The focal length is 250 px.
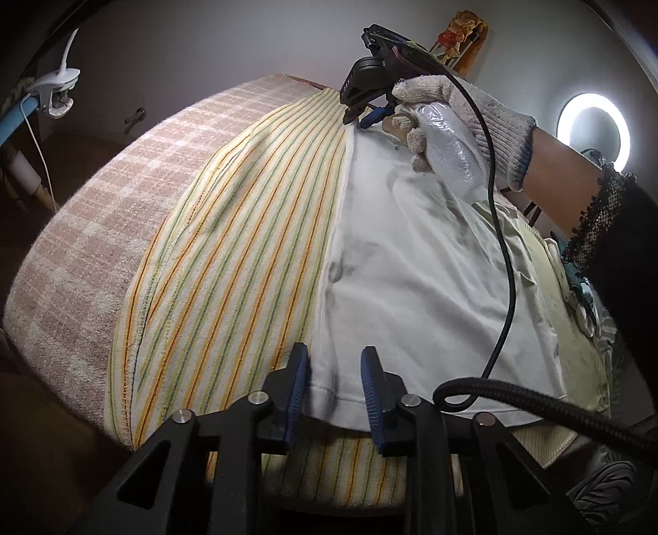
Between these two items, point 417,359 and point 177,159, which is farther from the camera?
point 177,159

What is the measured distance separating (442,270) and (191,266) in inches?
7.55

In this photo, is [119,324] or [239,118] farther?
[239,118]

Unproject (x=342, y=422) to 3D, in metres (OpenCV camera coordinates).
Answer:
(0.005, 0.069, 0.112)

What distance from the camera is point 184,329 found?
0.353ft

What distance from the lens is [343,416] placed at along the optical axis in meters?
0.114

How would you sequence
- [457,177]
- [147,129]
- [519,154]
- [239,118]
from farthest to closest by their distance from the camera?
[147,129] → [239,118] → [457,177] → [519,154]

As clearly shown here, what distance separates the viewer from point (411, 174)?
0.283 metres

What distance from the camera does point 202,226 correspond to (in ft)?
0.461

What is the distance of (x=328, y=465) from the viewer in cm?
9.9

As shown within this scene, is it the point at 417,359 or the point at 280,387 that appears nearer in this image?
the point at 280,387

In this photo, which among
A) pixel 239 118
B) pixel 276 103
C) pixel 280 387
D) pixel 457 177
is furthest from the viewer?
pixel 276 103

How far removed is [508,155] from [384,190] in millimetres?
127

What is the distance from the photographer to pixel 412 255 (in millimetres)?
197

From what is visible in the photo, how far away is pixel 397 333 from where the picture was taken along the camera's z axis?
5.93 inches

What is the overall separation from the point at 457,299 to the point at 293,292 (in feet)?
0.446

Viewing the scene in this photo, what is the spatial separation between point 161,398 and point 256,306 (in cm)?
7.0

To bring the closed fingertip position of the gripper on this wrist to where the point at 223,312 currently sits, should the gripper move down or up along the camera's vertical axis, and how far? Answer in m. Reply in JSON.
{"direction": "up", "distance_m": 0.020}

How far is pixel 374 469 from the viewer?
0.104 meters

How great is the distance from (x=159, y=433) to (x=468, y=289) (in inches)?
9.29

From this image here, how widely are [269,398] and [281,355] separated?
4.5 centimetres

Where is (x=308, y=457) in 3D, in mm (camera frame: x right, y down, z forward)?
(-11, 82, 98)

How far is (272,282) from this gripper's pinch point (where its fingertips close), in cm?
4.9

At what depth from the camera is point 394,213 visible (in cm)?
22.0

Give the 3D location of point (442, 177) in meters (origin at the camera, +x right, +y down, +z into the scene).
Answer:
(0.090, -0.086, 0.177)

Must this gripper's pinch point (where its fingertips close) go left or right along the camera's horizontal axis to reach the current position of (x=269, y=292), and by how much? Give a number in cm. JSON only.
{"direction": "left", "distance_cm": 3.4}

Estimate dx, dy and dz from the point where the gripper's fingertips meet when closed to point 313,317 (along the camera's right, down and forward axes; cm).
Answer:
(-1.0, -1.6, 0.7)
